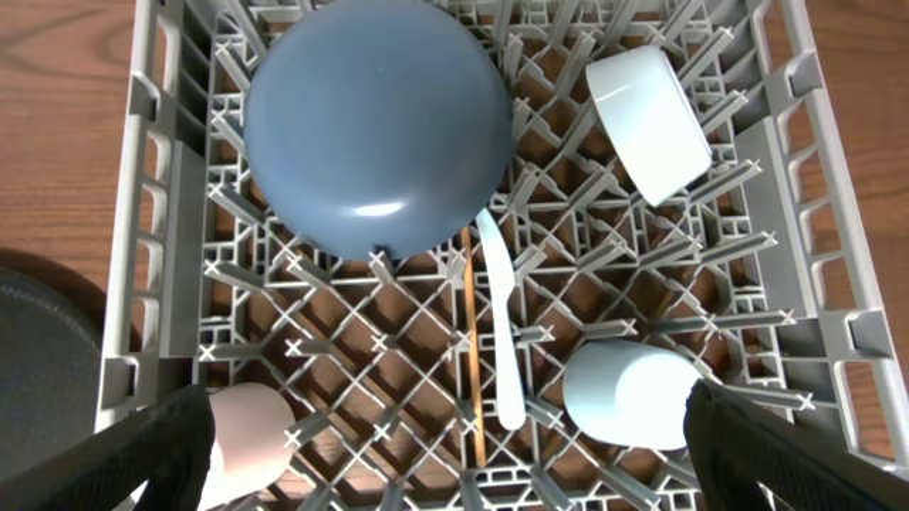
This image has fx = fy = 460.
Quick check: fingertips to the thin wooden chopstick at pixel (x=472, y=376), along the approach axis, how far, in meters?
0.208 m.

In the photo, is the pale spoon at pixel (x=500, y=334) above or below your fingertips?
In the photo, the pale spoon at pixel (x=500, y=334) is above the fingertips.

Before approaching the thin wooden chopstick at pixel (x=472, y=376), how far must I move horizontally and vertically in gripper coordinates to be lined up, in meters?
Shift 0.015 m right and 0.160 m down.

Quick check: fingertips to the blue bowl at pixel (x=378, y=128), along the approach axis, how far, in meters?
0.233 m.

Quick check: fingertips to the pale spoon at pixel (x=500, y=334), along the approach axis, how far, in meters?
0.220 m.

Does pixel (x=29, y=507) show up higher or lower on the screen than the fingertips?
Pixel (x=29, y=507) is lower in the picture.

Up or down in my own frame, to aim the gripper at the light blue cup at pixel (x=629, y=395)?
You'd move down.

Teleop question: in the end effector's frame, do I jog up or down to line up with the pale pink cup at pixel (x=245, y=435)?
Move down.

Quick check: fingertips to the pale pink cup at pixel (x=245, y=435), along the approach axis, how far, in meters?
0.138 m.

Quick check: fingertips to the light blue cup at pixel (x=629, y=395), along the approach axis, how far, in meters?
0.138 m.

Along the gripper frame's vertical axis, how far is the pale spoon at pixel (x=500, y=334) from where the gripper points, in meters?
Shift 0.129 m down.

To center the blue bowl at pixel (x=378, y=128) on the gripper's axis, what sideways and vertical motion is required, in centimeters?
You'd move 4.8 cm left and 2.1 cm up.

